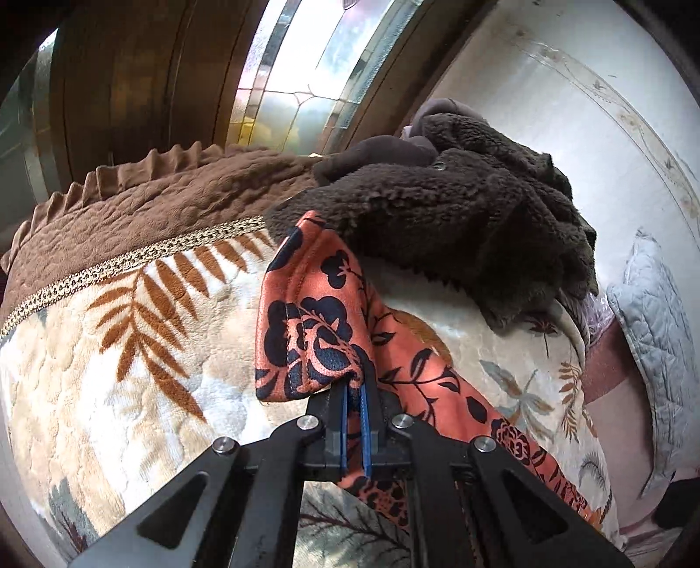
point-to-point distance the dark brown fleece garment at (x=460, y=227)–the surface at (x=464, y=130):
6.8 inches
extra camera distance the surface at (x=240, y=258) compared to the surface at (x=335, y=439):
3.8 inches
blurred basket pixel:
Blurred basket not found
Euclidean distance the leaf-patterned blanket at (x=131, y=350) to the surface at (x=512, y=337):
14.4 inches
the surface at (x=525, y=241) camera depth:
8.6 inches
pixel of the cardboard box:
Not in view
